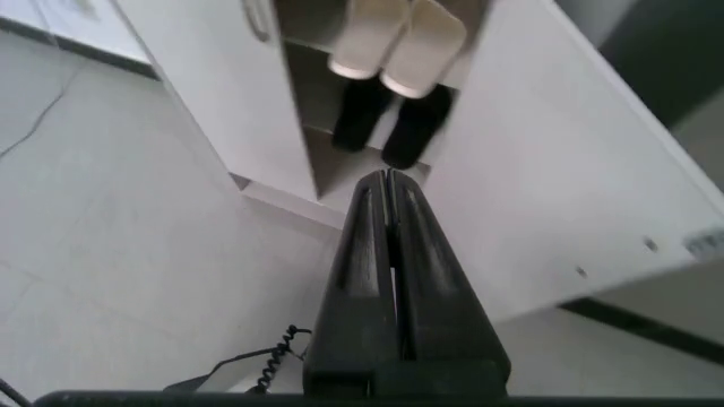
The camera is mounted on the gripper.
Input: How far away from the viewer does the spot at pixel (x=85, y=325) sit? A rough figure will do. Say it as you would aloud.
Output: thirty-seven inches
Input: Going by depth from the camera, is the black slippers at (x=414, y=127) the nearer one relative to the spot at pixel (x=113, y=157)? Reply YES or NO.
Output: YES
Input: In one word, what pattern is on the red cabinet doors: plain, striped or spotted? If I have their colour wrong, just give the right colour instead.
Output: White
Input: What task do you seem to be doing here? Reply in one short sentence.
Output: I seem to be putting away or taking out slippers at an open cabinet.
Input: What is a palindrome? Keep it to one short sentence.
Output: A palindrome is a word or phrase that reads the same forwards and backwards.
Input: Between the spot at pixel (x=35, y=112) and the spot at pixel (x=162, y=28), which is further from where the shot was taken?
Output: the spot at pixel (x=35, y=112)
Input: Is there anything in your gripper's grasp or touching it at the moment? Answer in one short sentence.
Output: No, the gripper's fingers look closed with nothing held between them.
